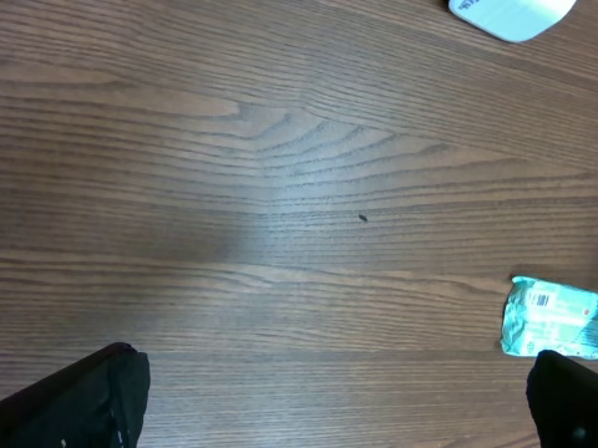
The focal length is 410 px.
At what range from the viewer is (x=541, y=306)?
1.258 feet

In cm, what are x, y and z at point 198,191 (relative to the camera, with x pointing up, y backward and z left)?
(2.5, -30.9, 7.4)

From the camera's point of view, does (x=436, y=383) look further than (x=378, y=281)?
Yes

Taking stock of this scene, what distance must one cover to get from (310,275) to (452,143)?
17.5cm

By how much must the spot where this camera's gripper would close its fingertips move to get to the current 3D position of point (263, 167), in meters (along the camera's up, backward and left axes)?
(0.078, -0.223, 0.034)

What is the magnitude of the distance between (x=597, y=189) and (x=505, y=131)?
0.451ft

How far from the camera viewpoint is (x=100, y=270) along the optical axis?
11.73 inches

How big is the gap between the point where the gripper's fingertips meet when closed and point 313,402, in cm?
27.9

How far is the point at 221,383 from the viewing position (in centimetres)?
32.6

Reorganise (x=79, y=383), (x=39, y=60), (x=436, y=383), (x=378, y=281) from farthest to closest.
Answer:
(x=436, y=383)
(x=378, y=281)
(x=39, y=60)
(x=79, y=383)

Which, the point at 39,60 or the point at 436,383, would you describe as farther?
the point at 436,383

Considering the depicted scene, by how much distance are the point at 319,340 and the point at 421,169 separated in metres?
0.173

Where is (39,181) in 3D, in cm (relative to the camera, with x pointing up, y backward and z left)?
(2.9, -28.4, 17.2)

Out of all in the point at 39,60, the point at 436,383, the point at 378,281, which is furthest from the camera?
the point at 436,383

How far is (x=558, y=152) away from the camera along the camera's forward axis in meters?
0.386

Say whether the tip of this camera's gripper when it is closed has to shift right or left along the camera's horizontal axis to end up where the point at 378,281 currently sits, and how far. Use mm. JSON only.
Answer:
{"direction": "right", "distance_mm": 62}

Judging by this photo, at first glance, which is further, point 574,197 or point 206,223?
point 574,197

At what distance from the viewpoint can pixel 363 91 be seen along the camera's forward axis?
0.332 meters

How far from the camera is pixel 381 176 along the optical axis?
342 millimetres

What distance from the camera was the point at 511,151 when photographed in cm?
37.3

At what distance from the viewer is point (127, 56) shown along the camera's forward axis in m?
0.289

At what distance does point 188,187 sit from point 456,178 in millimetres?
232

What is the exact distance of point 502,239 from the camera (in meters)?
0.379

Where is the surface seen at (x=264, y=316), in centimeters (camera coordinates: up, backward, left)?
(-7.5, -33.0, 2.7)

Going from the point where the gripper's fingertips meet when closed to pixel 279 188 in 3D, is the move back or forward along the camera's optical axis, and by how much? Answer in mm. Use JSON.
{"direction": "forward", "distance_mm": 228}

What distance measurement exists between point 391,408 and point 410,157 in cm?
23.1
